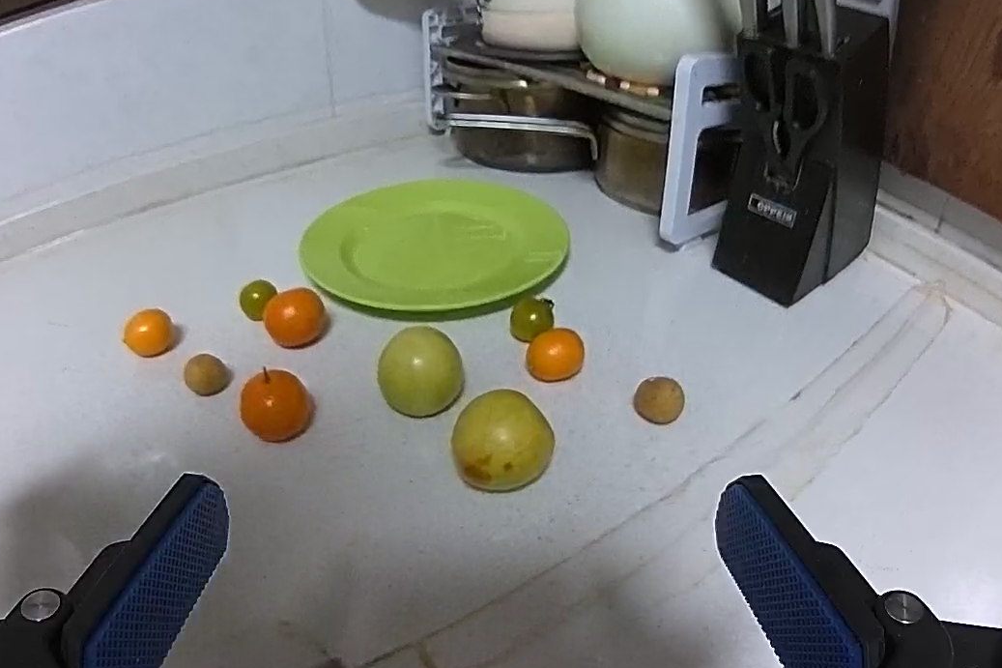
If y coordinates were measured upward from the bottom edge of the photo, which of the knife block located at (x=788, y=235) or the orange located at (x=272, y=401) would have the larger y? Return JSON.
=> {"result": "the knife block"}
If each object's y is its pixel distance from the top edge of the image, which is farther from zero, the orange located at (x=272, y=401) or the knife block located at (x=788, y=235)? Return JSON.
=> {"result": "the orange"}
To correct an aim that landed on the orange located at (x=272, y=401) when the big yellow-green fruit located at (x=503, y=440) was the target, which way in the image should it move, left or right? Return JSON.
=> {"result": "right"}
If the orange located at (x=272, y=401) and the big yellow-green fruit located at (x=503, y=440) traded places, would the orange located at (x=272, y=401) then be on the right or left of the big yellow-green fruit located at (x=503, y=440) in the photo? Return JSON.
=> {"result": "right"}
To set a sponge in the opposite half of the image from the knife block located at (x=788, y=235), should the robot put it in the right or left half? Return JSON.
=> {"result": "left"}
